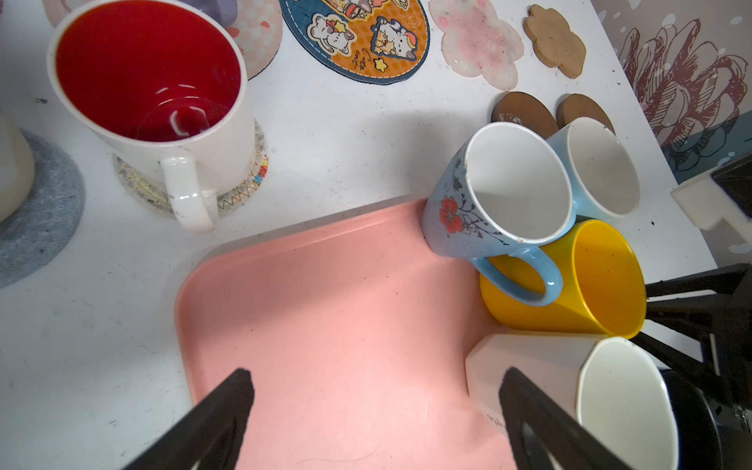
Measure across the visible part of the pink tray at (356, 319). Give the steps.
Real size ≈ 25.7 cm
Edge pixels: (183, 361), (492, 332)
Size in pixels = √((492 − 183)² + (361 − 332)²) = 310 px
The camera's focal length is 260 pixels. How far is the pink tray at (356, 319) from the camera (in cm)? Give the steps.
Depth = focal length × real size / size in pixels = 260 × 25.7 / 310 = 21.6 cm
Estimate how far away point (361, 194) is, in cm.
25.4
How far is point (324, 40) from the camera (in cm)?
27.7
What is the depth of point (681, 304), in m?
0.18
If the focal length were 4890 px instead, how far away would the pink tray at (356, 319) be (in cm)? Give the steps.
Depth = focal length × real size / size in pixels = 4890 × 25.7 / 310 = 405.4 cm
